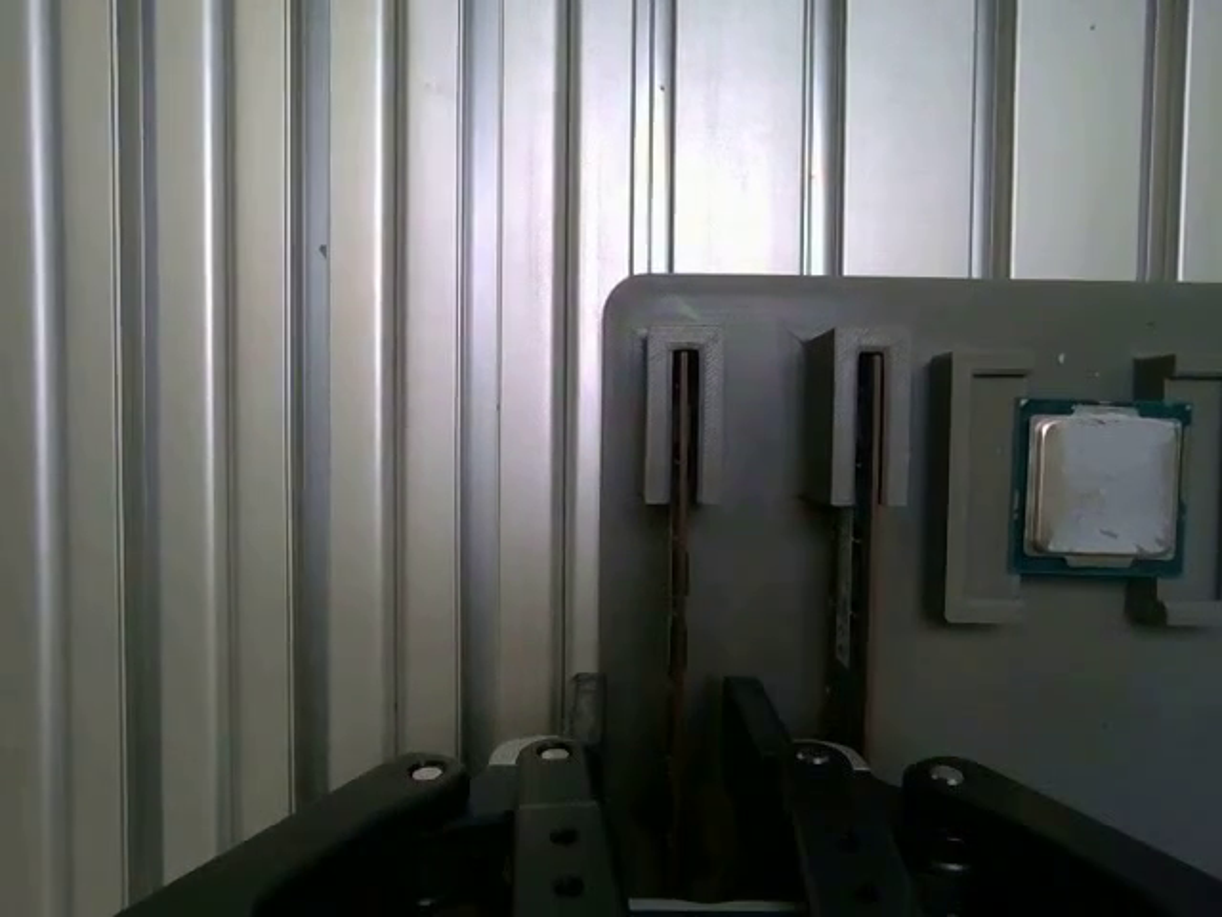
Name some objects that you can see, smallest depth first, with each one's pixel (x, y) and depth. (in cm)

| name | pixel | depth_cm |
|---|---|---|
| gray plastic holder | [661, 342] | 14.8 |
| gray plastic holder | [833, 358] | 14.9 |
| square computer processor | [1098, 486] | 15.5 |

